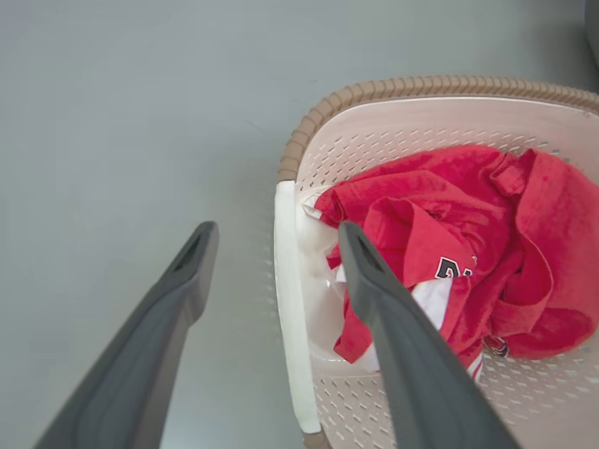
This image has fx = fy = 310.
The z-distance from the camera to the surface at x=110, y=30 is 0.28m.
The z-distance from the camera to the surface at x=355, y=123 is 0.20m.
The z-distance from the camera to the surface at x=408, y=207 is 0.22m.
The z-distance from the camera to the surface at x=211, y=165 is 0.29m.
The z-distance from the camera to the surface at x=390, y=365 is 0.07m.
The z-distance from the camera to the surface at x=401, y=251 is 0.22m.
